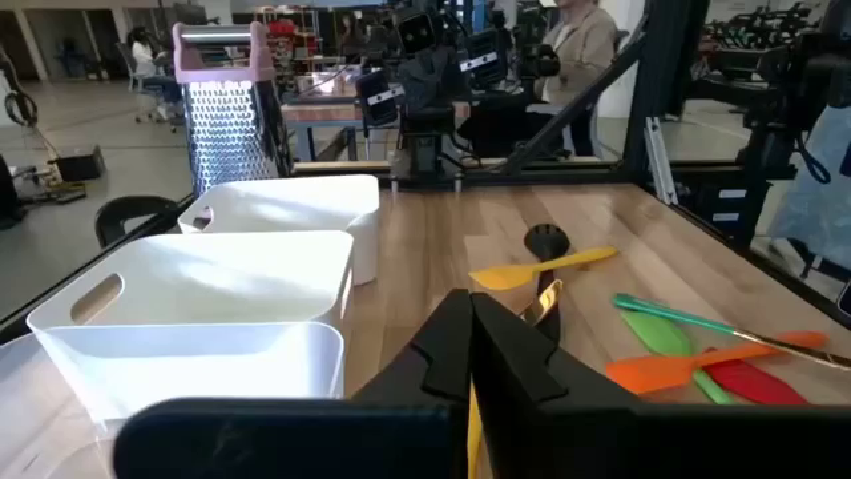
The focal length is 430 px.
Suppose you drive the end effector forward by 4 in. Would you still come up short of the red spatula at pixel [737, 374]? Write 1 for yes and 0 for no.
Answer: 1
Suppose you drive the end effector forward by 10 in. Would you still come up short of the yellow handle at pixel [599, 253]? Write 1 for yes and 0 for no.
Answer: 1
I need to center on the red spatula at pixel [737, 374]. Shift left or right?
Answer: right
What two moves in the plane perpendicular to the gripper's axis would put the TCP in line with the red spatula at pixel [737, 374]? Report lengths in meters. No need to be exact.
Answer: right by 0.21 m and down by 0.14 m
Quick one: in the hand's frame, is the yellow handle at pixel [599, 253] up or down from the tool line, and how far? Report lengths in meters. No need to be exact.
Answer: down by 0.12 m
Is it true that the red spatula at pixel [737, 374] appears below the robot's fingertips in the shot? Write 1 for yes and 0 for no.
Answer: 1
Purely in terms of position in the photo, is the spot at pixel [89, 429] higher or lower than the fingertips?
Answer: lower
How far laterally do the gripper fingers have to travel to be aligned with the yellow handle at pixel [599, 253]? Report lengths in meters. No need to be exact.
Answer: right by 0.18 m
